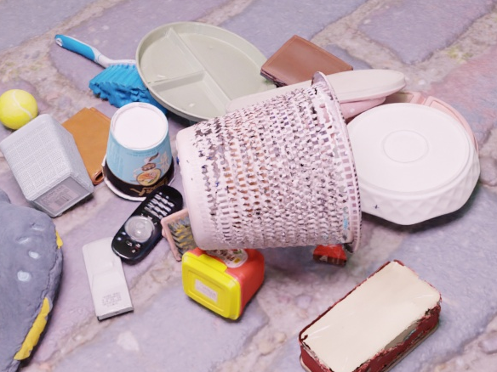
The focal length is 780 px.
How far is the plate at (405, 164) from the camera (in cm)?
107.4
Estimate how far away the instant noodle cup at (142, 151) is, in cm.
111.2
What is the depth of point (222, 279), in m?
0.956
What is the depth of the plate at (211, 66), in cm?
124.4
